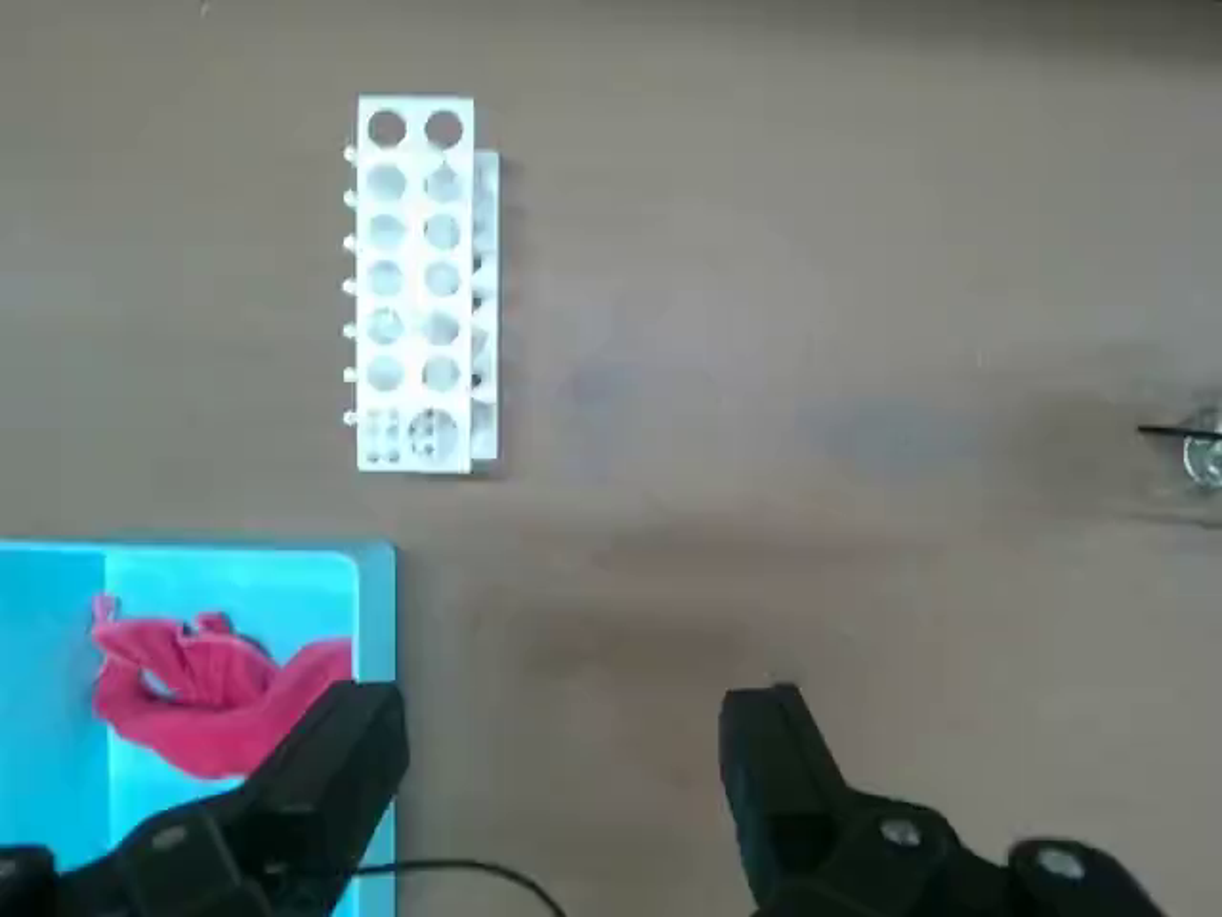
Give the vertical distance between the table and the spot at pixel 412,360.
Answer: 9.6 cm.
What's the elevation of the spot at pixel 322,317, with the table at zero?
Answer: 0.0 cm.
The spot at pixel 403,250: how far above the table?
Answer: 9.5 cm.
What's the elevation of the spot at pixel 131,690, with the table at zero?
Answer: 1.6 cm.
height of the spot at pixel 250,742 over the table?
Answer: 4.6 cm.
